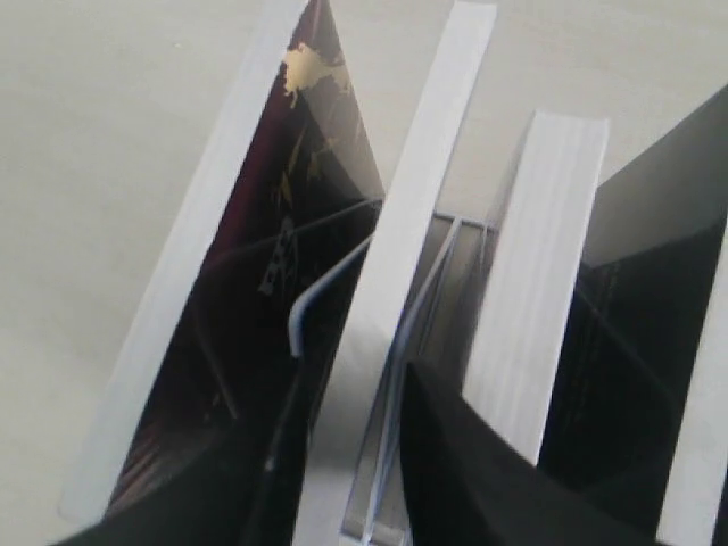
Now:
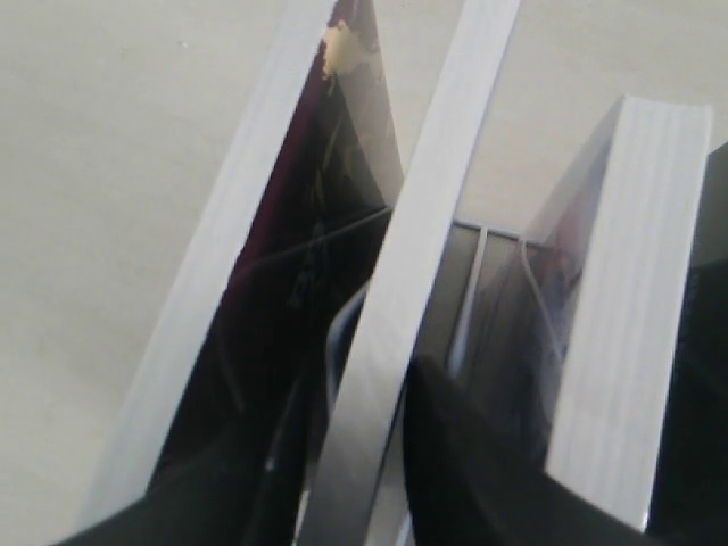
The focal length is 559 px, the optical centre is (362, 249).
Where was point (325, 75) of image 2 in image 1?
[287, 92]
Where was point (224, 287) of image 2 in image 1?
[196, 276]
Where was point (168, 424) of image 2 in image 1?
[150, 390]
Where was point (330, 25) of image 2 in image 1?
[290, 49]
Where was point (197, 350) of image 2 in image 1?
[173, 329]
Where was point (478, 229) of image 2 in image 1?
[451, 219]
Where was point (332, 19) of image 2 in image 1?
[292, 43]
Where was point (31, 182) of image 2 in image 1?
[32, 176]
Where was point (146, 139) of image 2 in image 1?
[140, 134]
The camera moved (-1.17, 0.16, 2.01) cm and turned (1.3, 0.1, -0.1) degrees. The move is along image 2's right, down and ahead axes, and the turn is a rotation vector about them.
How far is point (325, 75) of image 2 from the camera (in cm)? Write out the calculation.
In image 1: (287, 92)
Lens distortion: small
Without the rotation = (287, 92) rotated by (-1.3, -0.1, 0.1) degrees = (287, 105)
Shift in x = 287 - 325 = -38 px
Pixels from centre = 287 - 362 = -75 px
Depth = (focal length * move right - pixels from centre * move ahead) / shift = (559 * (-1.17) - (-75) * 2.01) / (-38) = (-654.03 - (-150.75)) / (-38) = -503.28 / (-38) = 13.2 cm
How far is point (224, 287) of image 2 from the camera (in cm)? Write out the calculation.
In image 1: (196, 276)
Lens distortion: small
Without the rotation = (196, 276) rotated by (-1.3, -0.1, 0.1) degrees = (195, 288)
Shift in x = 195 - 224 = -29 px
Pixels from centre = 195 - 362 = -167 px
Depth = (focal length * move right - pixels from centre * move ahead) / shift = (559 * (-1.17) - (-167) * 2.01) / (-29) = (-654.03 - (-335.67)) / (-29) = -318.36 / (-29) = 11.0 cm
